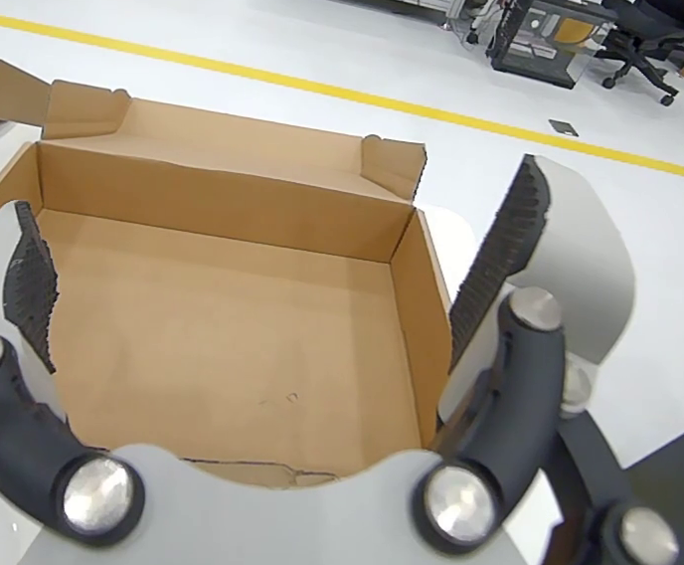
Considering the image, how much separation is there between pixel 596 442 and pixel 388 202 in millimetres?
321

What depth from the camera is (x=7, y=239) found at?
0.096 metres

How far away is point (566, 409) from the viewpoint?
93mm

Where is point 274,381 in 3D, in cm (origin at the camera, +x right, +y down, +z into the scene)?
(-5.1, 6.8, 34.4)

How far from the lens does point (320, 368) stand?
360 millimetres

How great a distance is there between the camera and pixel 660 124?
2686 millimetres

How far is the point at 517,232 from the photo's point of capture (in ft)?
0.332

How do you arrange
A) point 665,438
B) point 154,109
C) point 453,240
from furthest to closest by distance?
point 665,438 → point 154,109 → point 453,240

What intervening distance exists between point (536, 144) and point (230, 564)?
2.345 metres

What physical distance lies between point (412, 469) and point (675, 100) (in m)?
3.785

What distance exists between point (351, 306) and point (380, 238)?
0.219 ft

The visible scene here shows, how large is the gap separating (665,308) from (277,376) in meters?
1.771

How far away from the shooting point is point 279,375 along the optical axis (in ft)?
1.141

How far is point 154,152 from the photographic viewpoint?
0.366 m

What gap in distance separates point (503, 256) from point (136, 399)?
0.897 ft

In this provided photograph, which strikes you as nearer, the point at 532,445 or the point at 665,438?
the point at 532,445

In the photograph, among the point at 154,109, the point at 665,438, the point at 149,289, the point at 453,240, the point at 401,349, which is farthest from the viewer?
the point at 665,438

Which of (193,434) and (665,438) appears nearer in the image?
(193,434)

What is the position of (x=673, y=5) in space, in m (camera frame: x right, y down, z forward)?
(2.179, -1.759, 2.934)

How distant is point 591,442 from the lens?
0.094 metres

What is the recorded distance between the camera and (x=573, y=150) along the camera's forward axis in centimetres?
220.4

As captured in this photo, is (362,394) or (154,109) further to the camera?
(154,109)

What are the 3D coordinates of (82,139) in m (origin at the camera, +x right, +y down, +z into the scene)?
(-0.221, -0.114, 0.361)
